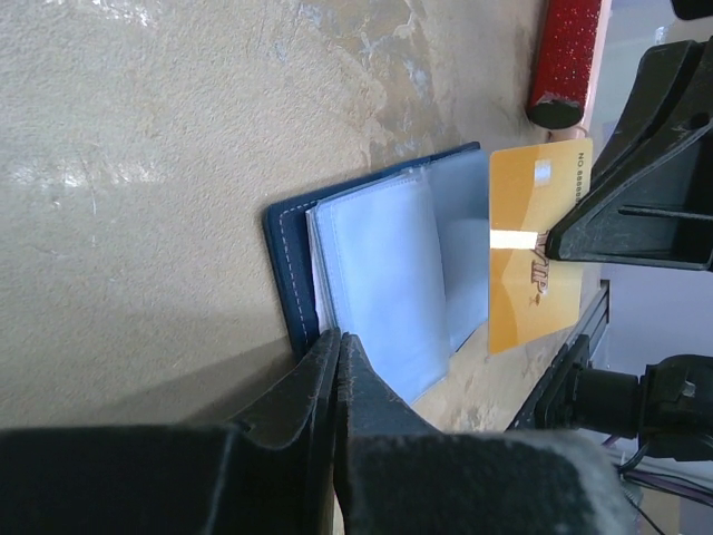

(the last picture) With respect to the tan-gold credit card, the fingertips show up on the left side of the frame.
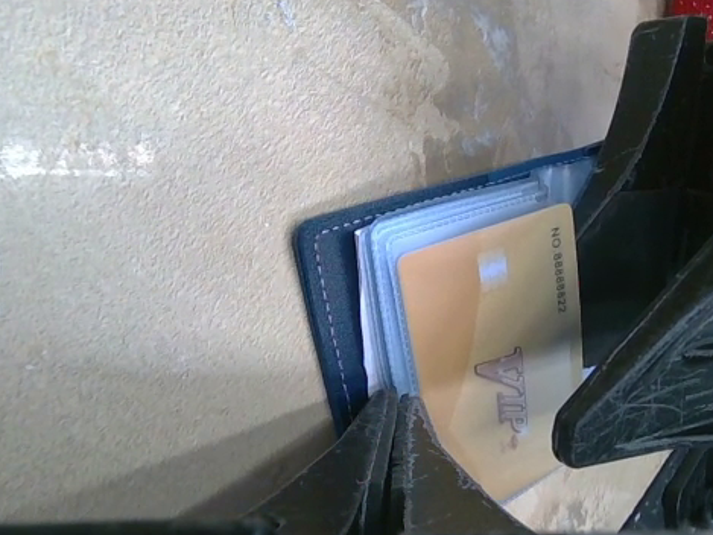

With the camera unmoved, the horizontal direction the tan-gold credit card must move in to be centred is left.
